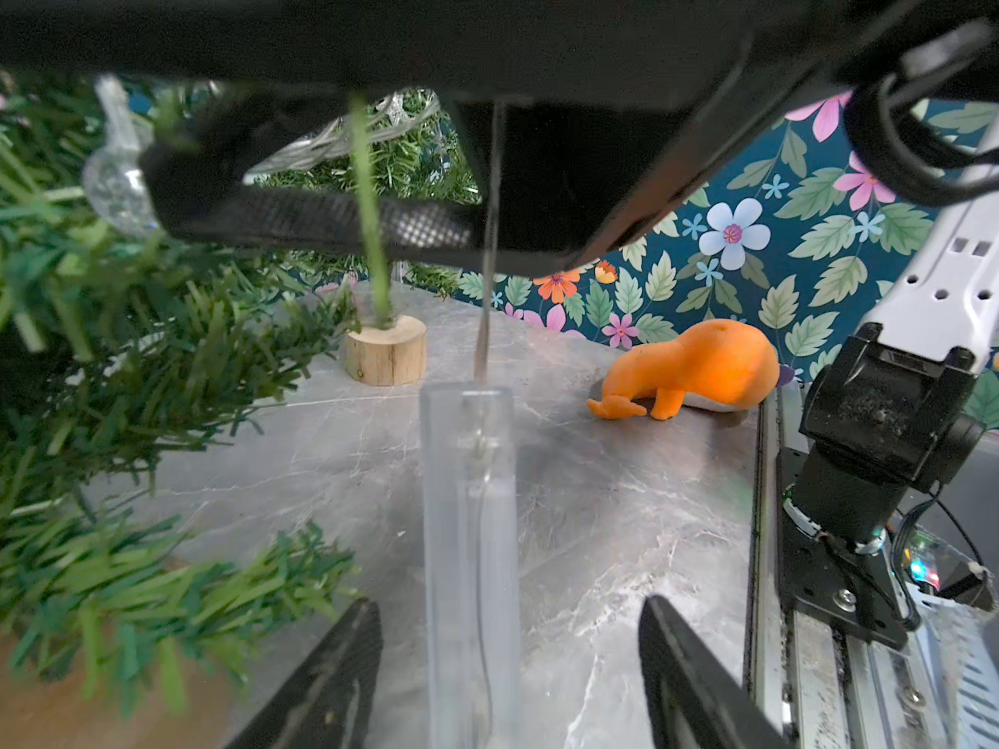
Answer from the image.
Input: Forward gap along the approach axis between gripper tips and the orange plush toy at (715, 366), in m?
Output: 0.361 meters
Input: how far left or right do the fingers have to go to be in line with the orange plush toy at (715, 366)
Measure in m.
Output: right by 0.221 meters
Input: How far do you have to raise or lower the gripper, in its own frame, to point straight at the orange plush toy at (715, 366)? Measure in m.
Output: down by 0.112 meters
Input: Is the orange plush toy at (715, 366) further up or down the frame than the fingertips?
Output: up
